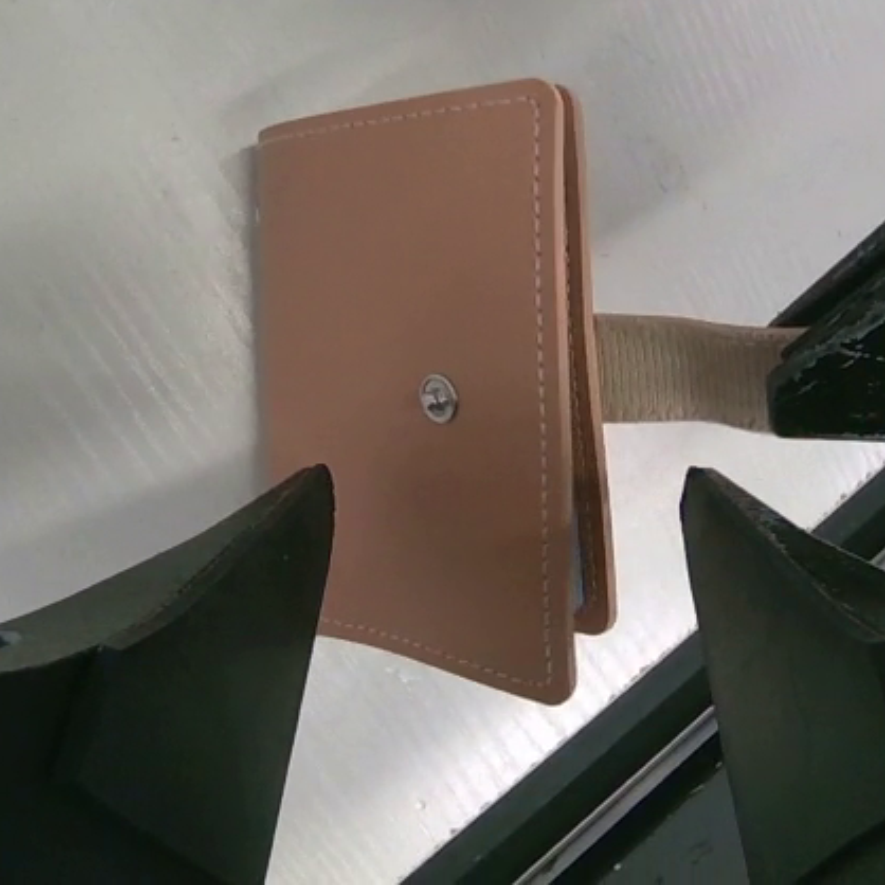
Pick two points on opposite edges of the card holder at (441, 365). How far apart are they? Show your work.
Physical span: about 10.1 cm
Edge pixels: (521, 81), (536, 699)
Span in pixels = sqrt((536 - 521)^2 + (699 - 81)^2) = 618 px
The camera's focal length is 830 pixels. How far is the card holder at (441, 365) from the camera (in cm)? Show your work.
Distance from the camera = focal length * physical span / span in pixels = 830 * 10.1 / 618 = 13.6 cm
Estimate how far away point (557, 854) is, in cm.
22.0
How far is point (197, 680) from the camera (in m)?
0.09
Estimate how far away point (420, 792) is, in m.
0.20
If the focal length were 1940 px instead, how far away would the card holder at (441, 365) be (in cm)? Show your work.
Distance from the camera = focal length * physical span / span in pixels = 1940 * 10.1 / 618 = 31.7 cm
